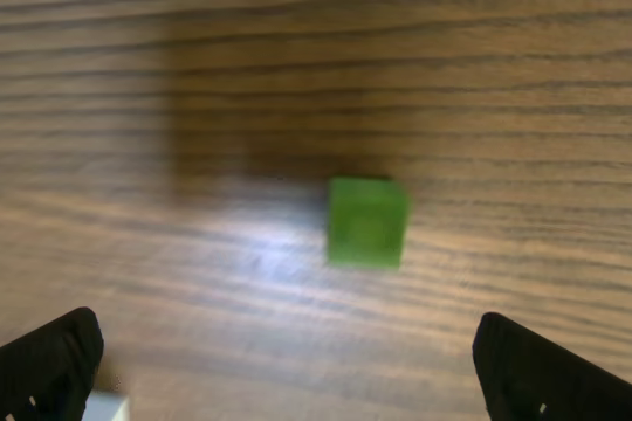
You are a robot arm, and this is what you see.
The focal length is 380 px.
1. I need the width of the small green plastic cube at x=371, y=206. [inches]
Best guess: 1.1 inches.
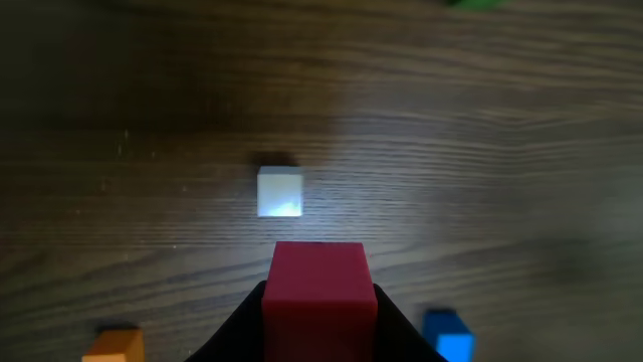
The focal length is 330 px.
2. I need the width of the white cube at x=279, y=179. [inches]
Best guess: 1.1 inches.
